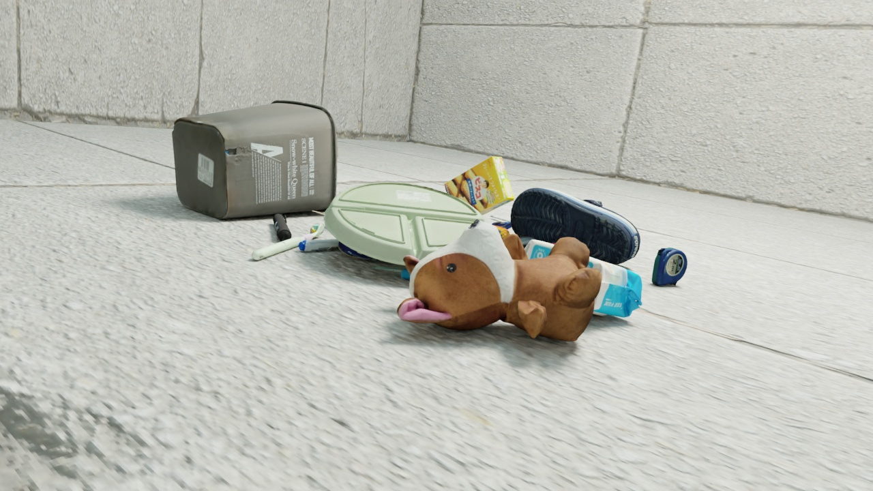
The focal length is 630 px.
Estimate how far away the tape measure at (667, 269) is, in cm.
93.7
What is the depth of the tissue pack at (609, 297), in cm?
75.5
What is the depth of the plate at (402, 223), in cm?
85.5
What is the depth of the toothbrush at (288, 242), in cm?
88.2
